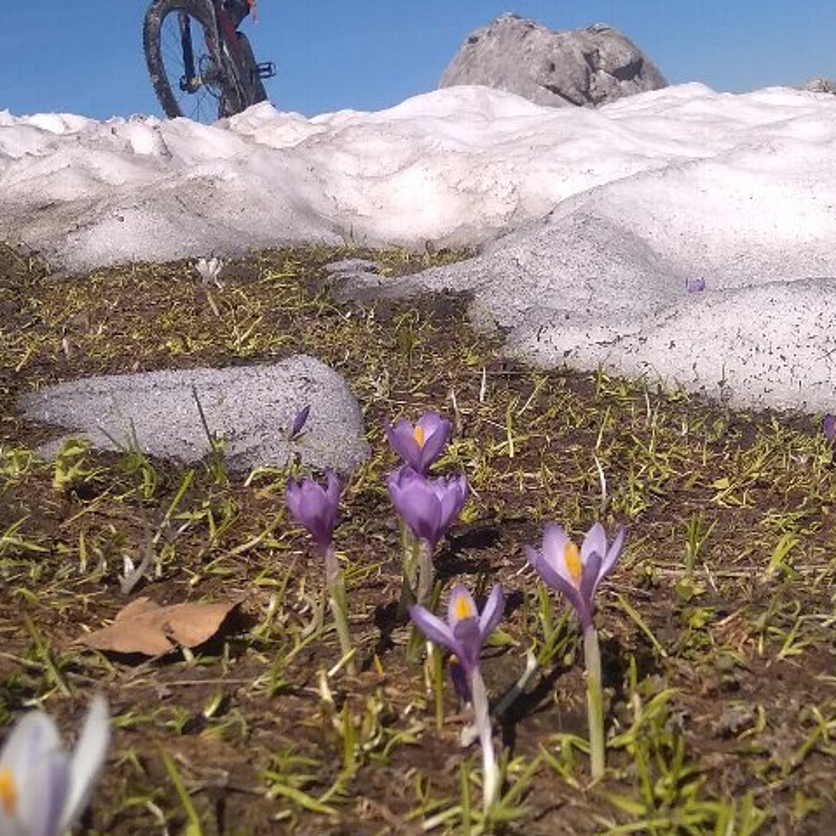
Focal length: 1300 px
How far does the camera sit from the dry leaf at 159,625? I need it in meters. 0.497 m
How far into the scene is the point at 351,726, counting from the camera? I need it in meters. 0.441 m
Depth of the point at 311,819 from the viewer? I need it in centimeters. 40.9 cm
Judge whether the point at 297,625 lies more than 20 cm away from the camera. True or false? true
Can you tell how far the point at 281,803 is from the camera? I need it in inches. 16.3 in
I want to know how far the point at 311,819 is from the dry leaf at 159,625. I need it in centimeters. 11.9 cm
